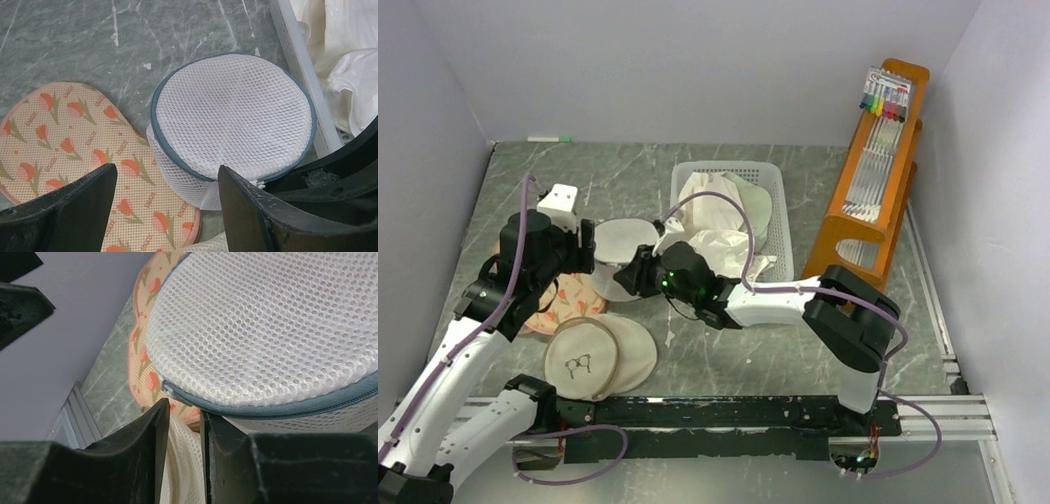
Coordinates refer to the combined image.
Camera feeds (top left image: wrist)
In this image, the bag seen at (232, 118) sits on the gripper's right.
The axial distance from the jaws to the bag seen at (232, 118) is 9.0cm.
